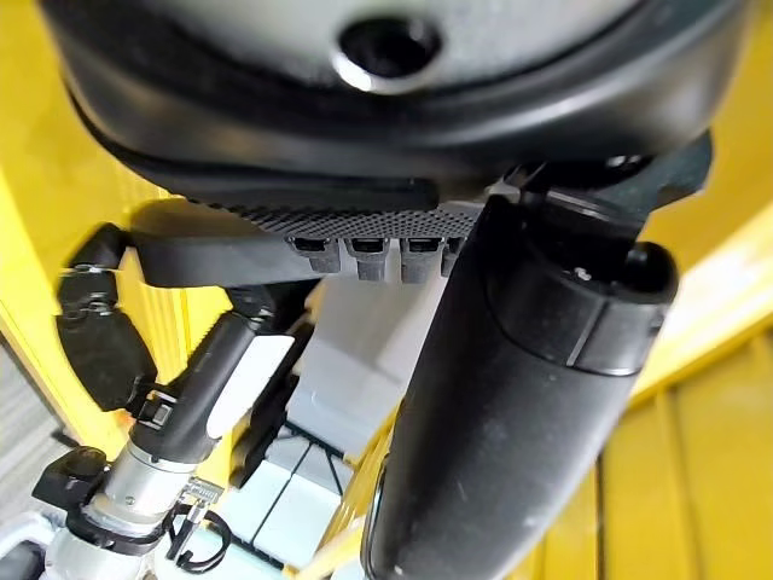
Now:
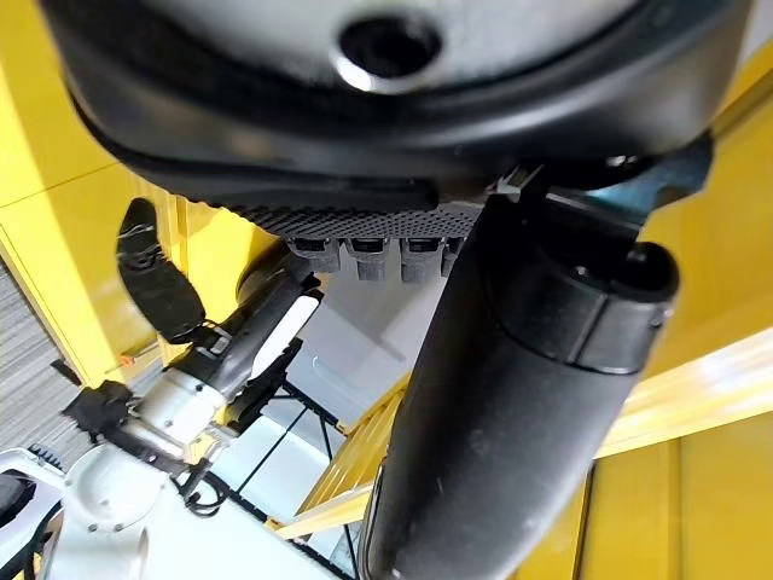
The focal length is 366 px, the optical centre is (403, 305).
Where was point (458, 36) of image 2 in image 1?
on the gripper
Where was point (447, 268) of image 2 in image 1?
on the gripper
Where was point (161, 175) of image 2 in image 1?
on the gripper
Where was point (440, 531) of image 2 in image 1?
on the gripper
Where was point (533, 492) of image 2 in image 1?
on the gripper
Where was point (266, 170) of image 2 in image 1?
on the gripper
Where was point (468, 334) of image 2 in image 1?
on the gripper
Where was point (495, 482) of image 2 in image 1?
on the gripper
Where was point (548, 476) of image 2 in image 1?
on the gripper
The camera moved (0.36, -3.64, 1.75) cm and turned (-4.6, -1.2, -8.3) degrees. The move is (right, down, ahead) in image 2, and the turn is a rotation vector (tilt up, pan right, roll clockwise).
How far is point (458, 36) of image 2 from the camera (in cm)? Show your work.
In image 1: it moves with the camera, so can't triangulate
Depth ~ 4.2 cm
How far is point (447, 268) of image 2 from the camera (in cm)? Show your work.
In image 1: it moves with the camera, so can't triangulate
Depth ~ 14.1 cm
